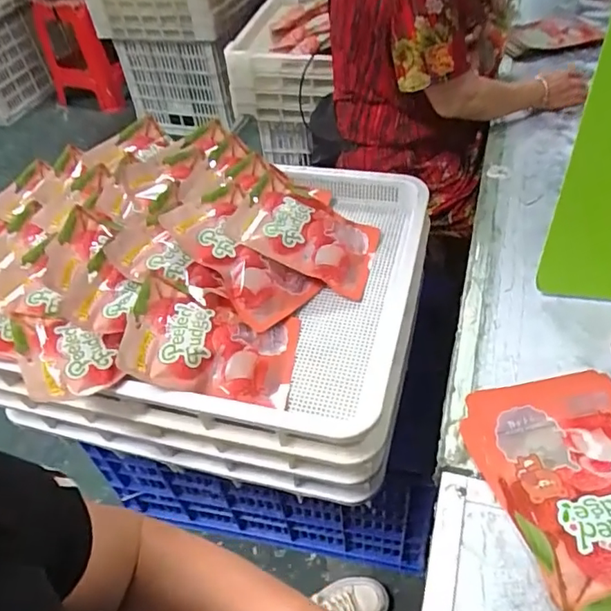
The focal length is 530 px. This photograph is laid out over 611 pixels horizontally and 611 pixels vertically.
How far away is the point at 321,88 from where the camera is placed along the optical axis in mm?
1328

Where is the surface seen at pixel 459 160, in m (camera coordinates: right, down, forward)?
(0.308, -0.291, 1.057)

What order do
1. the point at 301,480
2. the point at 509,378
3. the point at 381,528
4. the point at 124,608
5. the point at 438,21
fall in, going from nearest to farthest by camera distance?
1. the point at 124,608
2. the point at 509,378
3. the point at 301,480
4. the point at 438,21
5. the point at 381,528

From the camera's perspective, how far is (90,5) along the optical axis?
5.924 feet

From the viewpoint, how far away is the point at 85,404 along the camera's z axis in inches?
28.07

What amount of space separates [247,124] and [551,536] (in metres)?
1.73

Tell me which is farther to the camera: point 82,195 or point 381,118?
point 381,118

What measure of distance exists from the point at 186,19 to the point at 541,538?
66.10 inches

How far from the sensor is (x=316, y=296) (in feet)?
2.52

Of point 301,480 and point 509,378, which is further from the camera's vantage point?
point 301,480

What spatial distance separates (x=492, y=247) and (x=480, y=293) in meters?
0.10

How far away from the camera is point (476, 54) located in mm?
1145

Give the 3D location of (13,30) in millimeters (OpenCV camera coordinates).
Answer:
(-1151, -1086, 2122)

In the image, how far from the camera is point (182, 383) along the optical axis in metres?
0.64

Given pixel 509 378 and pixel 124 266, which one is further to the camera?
pixel 124 266

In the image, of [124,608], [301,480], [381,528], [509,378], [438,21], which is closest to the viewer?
[124,608]

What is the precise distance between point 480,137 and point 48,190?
31.87 inches

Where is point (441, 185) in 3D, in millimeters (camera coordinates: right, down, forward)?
(263, -232, 1023)

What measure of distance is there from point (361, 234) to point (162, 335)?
349 millimetres

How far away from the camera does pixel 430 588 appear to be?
1.566 feet

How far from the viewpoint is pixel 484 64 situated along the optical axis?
104.3 centimetres

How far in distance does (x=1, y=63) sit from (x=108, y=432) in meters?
2.09

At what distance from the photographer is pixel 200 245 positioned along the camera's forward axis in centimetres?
74.6
